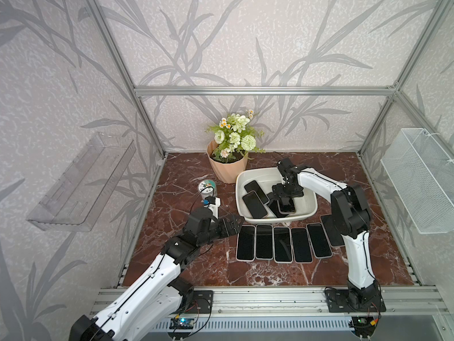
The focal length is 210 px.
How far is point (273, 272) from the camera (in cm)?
81.7
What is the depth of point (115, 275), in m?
0.854
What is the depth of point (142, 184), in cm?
107.5
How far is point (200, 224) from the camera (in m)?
0.594
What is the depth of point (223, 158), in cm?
97.7
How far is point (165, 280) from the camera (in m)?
0.508
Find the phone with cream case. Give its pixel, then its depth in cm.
(281, 233), 92.9 cm
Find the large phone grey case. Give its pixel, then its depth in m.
(318, 237), 0.896 m
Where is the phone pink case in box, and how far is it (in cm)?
(299, 237), 89.6 cm
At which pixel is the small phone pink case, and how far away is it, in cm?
(290, 210), 94.9 cm
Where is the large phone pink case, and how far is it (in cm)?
(256, 209), 96.6 cm
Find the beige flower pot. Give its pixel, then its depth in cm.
(231, 172), 98.8 cm
